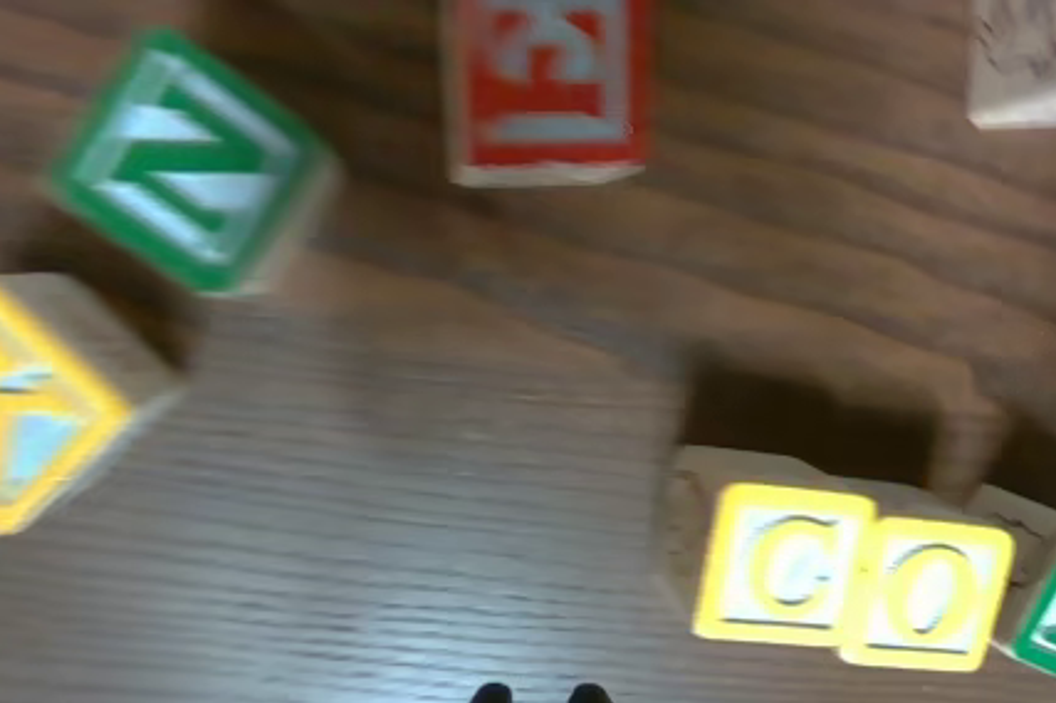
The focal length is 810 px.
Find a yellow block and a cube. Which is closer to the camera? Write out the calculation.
Yellow block: at (787, 530), depth: about 14.5 cm
Cube: at (545, 58), depth: about 12.3 cm
Compare the depths: 12.3 < 14.5
Closer: cube
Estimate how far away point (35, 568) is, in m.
0.159
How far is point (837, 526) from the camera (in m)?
0.147
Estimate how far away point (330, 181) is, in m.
0.146
